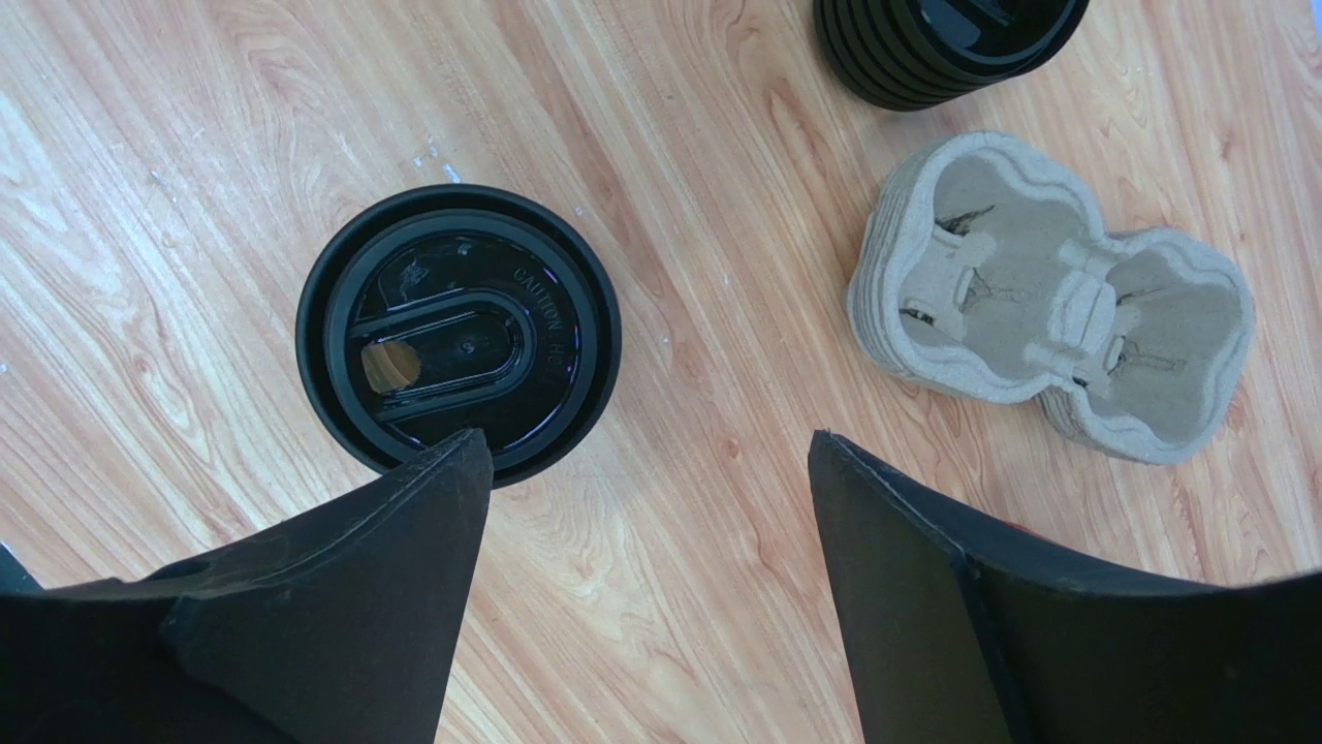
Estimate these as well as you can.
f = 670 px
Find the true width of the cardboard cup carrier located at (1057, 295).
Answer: roughly 3.7 in
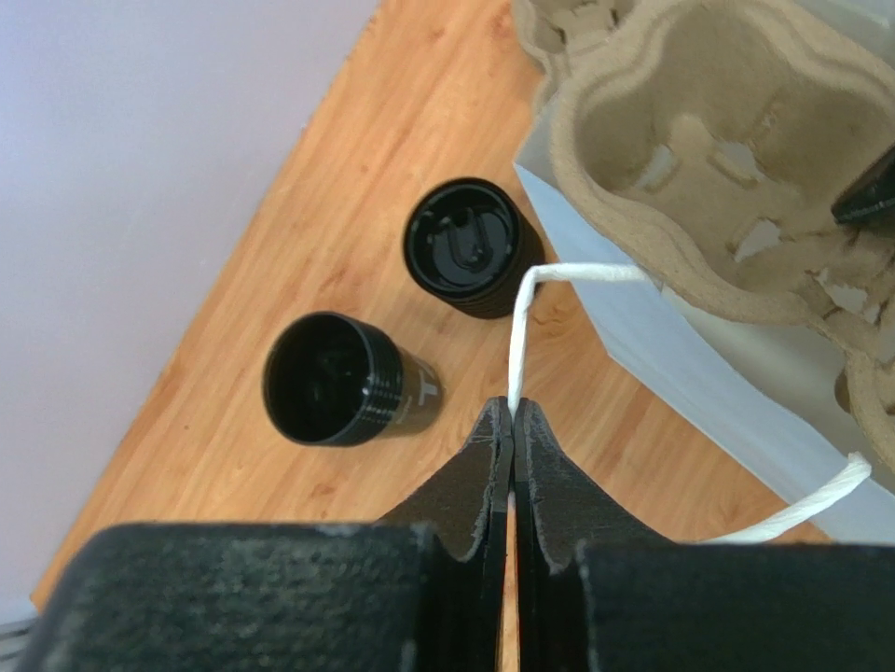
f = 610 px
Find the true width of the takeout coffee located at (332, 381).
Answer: roughly 3.9 in
